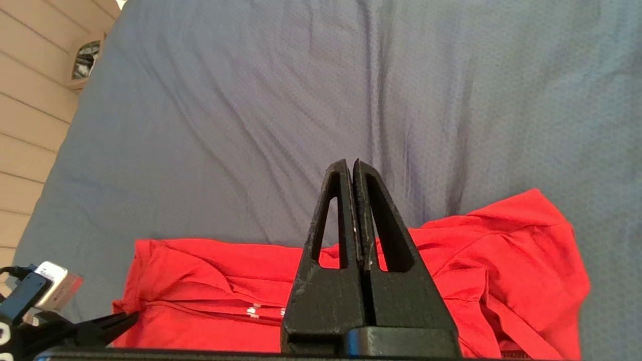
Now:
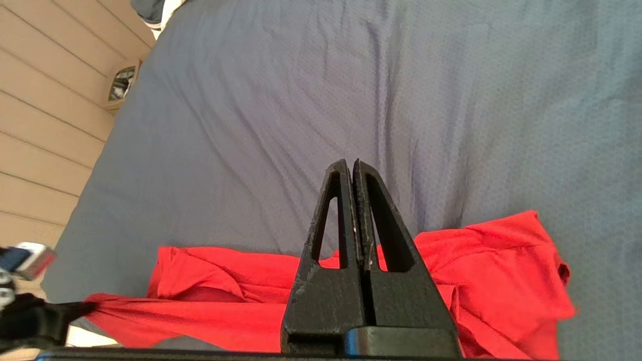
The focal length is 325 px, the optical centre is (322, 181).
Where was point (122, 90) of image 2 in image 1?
[87, 67]
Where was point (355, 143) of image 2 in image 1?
[346, 124]
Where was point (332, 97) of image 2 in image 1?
[319, 73]
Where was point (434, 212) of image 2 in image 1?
[432, 196]
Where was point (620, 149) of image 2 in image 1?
[624, 127]
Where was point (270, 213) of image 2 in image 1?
[256, 201]
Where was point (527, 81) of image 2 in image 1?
[527, 56]
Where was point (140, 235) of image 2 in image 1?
[114, 227]
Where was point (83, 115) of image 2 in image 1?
[44, 94]
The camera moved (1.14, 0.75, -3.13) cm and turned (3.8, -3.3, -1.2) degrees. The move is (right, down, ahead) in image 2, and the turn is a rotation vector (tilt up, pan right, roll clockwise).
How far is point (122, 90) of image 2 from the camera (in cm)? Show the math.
Match in image 1: (87, 67)
Lens distortion: small
Without the rotation = (87, 67) rotated by (-3.8, 3.3, 1.2) degrees = (121, 90)
Disparity in x = 121 - 122 = -1 px, too small to triangulate
Depth by eye ≈ 137.3 cm
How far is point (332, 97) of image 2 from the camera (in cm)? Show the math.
Match in image 1: (319, 73)
Lens distortion: small
Without the rotation = (319, 73) rotated by (-3.8, 3.3, 1.2) degrees = (340, 96)
Disparity in x = 340 - 332 = 8 px, too small to triangulate
Depth by eye ≈ 54.6 cm
